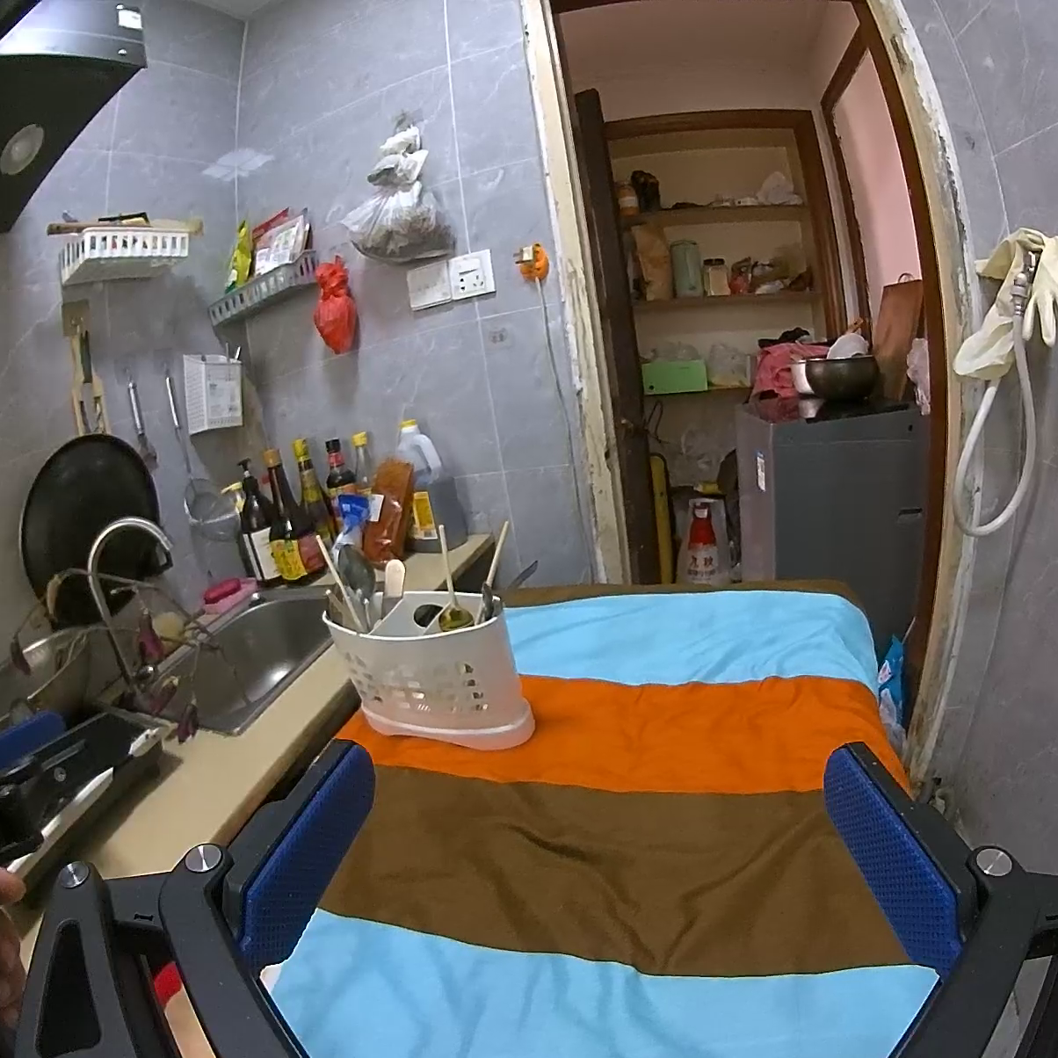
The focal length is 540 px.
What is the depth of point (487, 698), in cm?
45.1
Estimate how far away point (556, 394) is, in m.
0.939
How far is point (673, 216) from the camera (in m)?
1.806
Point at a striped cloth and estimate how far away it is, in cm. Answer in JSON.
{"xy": [598, 871], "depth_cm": 32.7}
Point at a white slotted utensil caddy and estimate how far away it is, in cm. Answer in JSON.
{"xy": [436, 673], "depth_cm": 43.6}
